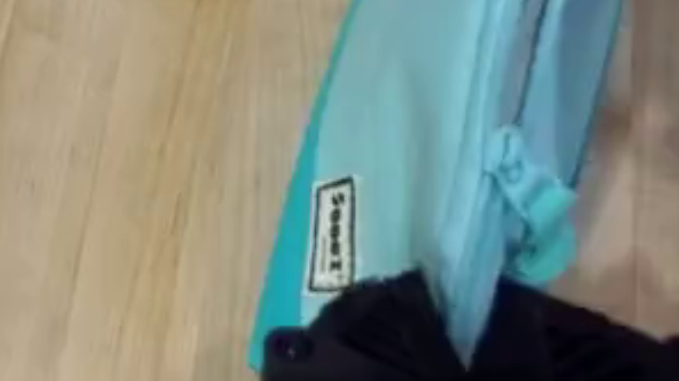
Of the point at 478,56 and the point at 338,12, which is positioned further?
the point at 338,12

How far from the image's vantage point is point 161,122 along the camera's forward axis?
29.7cm

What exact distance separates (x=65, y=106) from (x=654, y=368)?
8.66 inches

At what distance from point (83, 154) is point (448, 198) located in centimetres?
15.6

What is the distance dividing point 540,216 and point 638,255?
0.107m

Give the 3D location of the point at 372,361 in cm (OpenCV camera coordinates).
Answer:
(0.6, 3.2, 15.7)

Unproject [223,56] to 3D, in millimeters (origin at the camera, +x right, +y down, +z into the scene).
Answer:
(-43, -49, 307)

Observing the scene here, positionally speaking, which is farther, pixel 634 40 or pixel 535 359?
pixel 634 40

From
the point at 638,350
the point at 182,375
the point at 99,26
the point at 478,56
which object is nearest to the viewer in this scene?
the point at 638,350

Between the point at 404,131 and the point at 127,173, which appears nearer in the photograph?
the point at 404,131

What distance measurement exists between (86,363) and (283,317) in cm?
7.4

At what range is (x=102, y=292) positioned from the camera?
10.83 inches

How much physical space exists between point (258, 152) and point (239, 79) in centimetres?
3.0

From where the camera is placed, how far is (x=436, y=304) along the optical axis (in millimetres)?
185

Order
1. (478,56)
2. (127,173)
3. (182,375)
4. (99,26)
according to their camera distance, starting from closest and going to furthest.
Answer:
(478,56) < (182,375) < (127,173) < (99,26)

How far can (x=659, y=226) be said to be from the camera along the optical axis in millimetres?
284

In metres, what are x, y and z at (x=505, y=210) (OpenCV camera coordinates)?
(0.036, 0.004, 0.188)

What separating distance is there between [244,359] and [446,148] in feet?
0.366

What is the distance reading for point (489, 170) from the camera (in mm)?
190

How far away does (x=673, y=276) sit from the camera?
0.914ft

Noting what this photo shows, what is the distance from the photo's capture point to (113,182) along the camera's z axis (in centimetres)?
28.9

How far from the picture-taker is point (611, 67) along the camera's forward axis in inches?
12.04

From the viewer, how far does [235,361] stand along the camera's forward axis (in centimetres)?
26.7
